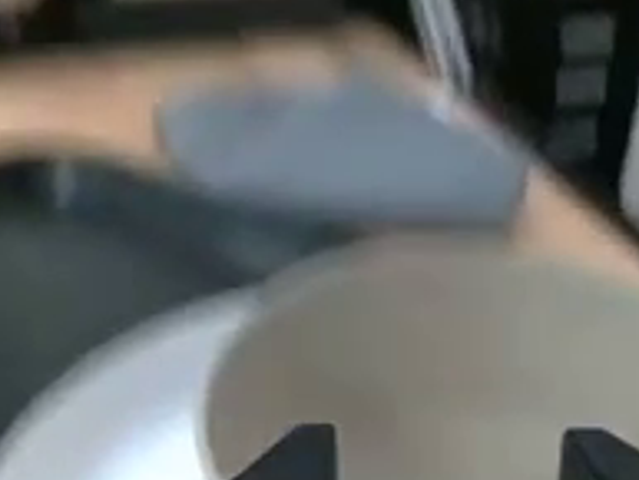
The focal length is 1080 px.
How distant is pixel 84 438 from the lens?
1.217ft

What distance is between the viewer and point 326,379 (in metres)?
0.363

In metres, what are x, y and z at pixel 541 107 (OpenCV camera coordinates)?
(0.186, -0.110, 0.899)

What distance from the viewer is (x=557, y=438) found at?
1.232 ft

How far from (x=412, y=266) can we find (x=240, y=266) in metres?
0.160

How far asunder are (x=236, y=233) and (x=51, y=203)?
0.344 ft

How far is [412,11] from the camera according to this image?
76.3 centimetres

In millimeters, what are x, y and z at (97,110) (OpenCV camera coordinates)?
(-131, -76, 644)

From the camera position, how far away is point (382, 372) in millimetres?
375

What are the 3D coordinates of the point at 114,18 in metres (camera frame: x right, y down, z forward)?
(-0.136, -0.146, 0.723)

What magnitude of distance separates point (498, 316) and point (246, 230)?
0.186m

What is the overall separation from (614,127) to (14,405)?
24.68 inches

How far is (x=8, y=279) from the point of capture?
501mm

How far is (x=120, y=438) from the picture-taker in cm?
38.0

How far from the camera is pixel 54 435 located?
365 millimetres

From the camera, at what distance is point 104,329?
46.9cm
